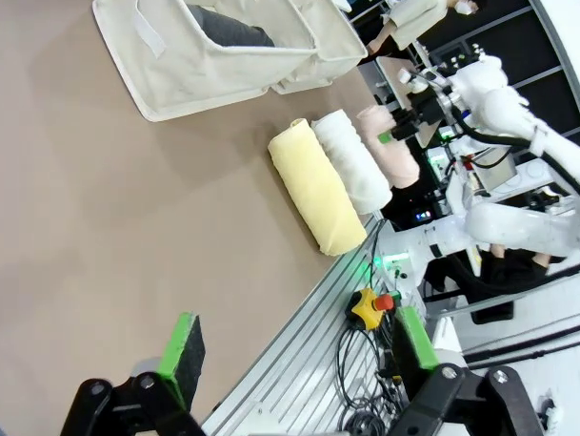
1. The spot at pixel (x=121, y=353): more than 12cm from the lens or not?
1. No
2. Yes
2
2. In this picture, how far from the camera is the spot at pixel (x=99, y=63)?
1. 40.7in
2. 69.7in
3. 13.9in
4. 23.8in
3
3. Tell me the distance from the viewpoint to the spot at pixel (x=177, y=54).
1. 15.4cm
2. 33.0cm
2
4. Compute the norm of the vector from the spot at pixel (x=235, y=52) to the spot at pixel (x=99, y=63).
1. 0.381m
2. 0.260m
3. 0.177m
3
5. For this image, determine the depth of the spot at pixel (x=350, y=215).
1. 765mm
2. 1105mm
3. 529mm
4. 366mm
3
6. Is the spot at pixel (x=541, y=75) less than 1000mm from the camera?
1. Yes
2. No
2
